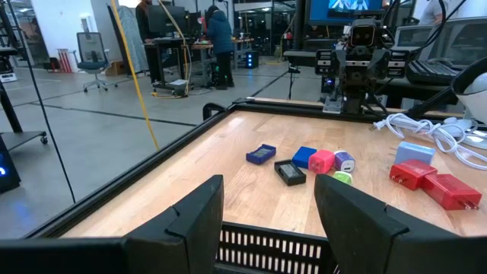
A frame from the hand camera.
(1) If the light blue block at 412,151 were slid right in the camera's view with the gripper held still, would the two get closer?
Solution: no
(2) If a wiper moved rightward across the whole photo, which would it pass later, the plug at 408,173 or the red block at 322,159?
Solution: the plug
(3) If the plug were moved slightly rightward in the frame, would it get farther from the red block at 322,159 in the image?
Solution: yes
